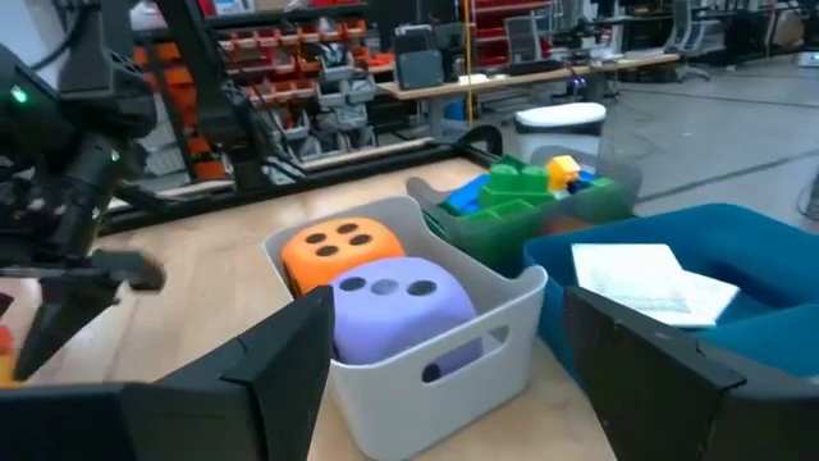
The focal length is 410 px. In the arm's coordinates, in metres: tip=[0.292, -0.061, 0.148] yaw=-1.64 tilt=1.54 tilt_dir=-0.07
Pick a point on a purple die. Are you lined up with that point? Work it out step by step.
Purple die: at (402, 300)
Going straight down, the gripper lands: below the picture
Offset right in the picture: about -0.023 m
Offset up in the picture: about 0.106 m
Picture right, in the arm's axes = (cos(yaw), sin(yaw)) = (cos(-1.64), sin(-1.64)) = (-0.069, -0.998)
Picture up, in the arm's axes = (-sin(yaw), cos(yaw)) = (0.998, -0.069)
Move = offset right * picture right + offset up * picture up = -0.023 * (-0.069, -0.998) + 0.106 * (0.998, -0.069) = (0.107, 0.016) m
Target = tip + move = (0.292, -0.061) + (0.107, 0.016) = (0.399, -0.045) m
Distance to move = sqrt(0.107^2 + 0.016^2) = 0.108 m
Lined up (within 0.02 m)? 0.108 >= 0.02, so no
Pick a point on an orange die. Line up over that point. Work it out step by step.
Orange die: at (346, 242)
Going straight down, the gripper lands: below the picture
Offset right in the picture: about -0.067 m
Offset up in the picture: about 0.186 m
Picture right, in the arm's axes = (cos(yaw), sin(yaw)) = (cos(-1.64), sin(-1.64)) = (-0.069, -0.998)
Picture up, in the arm's axes = (-sin(yaw), cos(yaw)) = (0.998, -0.069)
Move = offset right * picture right + offset up * picture up = -0.067 * (-0.069, -0.998) + 0.186 * (0.998, -0.069) = (0.190, 0.054) m
Target = tip + move = (0.292, -0.061) + (0.190, 0.054) = (0.482, -0.007) m
Distance to move = sqrt(0.190^2 + 0.054^2) = 0.198 m
Lined up before moving (within 0.02 m)? 0.198 >= 0.02, so no
